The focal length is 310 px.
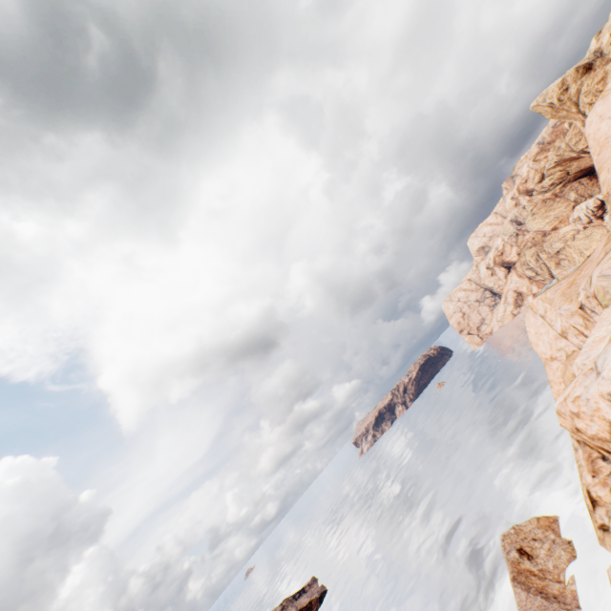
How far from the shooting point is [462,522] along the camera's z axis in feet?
179

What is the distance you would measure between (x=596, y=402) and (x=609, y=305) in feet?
40.8

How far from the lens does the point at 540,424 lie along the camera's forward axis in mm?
56500

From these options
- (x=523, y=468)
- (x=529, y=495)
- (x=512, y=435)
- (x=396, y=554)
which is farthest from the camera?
(x=396, y=554)

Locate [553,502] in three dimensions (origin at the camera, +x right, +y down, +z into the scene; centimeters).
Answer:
(3279, 2609, 4044)

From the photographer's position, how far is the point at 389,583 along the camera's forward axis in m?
60.2

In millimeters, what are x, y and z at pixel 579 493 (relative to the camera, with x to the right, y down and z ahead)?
(34134, 23411, 38125)

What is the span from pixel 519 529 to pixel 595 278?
36.6 metres

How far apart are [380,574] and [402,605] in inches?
650

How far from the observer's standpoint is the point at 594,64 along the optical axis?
7744cm

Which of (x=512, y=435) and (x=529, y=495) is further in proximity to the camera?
(x=512, y=435)

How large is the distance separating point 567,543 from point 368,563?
56.7 m

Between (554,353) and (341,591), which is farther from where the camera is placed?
(341,591)

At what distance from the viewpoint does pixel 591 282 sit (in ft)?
75.2

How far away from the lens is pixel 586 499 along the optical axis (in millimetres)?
32250

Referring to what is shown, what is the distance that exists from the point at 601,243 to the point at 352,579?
294 ft

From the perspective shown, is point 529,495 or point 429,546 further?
point 429,546

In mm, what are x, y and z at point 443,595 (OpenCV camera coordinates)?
(20363, 42769, 45094)

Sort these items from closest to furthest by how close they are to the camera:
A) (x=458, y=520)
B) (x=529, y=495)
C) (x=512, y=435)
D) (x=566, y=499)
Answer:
1. (x=566, y=499)
2. (x=529, y=495)
3. (x=458, y=520)
4. (x=512, y=435)

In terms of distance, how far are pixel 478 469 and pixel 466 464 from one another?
694cm

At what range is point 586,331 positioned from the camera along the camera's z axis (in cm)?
2636

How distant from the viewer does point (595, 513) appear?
3117 cm

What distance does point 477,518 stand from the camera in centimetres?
5159
